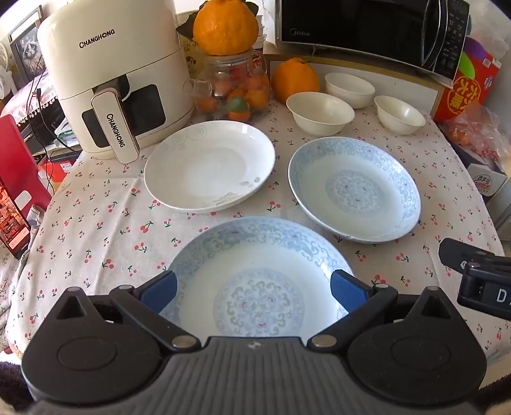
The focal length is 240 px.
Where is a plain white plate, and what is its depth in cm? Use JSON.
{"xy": [208, 166], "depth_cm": 31.9}
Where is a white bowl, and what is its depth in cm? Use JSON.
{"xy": [400, 113], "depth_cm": 39.5}
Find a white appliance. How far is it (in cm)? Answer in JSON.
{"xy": [114, 59], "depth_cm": 22.5}
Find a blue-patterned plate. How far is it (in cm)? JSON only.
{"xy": [347, 183], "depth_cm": 29.3}
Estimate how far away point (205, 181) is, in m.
0.30
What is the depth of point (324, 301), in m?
0.20
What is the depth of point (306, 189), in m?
0.29
